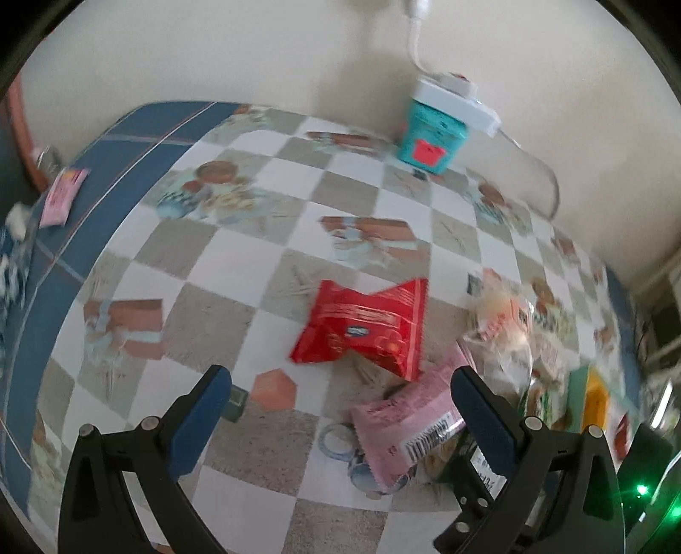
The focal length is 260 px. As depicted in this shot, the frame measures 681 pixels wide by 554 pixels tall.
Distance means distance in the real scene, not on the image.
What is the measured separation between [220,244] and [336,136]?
241mm

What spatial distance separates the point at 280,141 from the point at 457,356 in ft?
1.055

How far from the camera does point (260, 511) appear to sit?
12.2 centimetres

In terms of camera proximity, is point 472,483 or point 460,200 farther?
point 460,200

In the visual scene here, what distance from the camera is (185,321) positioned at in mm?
173

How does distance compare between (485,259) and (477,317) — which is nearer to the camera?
(477,317)

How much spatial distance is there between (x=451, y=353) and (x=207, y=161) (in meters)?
0.329

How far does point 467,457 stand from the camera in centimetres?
13.6

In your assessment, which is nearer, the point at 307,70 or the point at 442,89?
the point at 442,89

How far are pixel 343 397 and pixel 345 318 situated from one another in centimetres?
6.0

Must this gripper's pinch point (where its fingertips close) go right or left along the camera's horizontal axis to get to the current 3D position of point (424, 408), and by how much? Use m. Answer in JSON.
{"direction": "right", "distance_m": 0.053}

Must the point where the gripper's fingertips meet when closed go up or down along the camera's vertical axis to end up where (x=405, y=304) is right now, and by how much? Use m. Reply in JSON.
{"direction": "up", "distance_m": 0.027}

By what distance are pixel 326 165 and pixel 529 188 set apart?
1.210 feet

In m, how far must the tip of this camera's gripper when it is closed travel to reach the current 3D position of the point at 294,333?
0.067

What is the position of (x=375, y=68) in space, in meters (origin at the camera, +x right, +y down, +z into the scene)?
(0.052, -0.321, 0.271)

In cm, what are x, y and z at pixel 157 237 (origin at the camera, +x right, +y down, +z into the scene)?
(-17.1, -5.2, 20.0)

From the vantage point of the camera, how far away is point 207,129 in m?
0.292

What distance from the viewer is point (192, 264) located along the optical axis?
19.5 cm

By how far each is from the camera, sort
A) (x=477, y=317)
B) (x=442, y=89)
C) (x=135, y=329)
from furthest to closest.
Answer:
(x=442, y=89) > (x=477, y=317) > (x=135, y=329)

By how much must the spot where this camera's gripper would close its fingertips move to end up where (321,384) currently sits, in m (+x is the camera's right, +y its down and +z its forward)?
(-0.012, 0.029, 0.044)

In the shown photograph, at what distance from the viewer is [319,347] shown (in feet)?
0.548

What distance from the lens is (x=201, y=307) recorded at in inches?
7.14

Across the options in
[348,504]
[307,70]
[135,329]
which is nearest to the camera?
[348,504]

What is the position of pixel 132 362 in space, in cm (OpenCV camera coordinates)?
(-15.7, 5.3, 14.7)

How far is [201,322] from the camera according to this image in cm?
17.6

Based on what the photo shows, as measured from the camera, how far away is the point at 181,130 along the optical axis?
28.6cm

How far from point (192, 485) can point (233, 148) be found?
1.157 feet
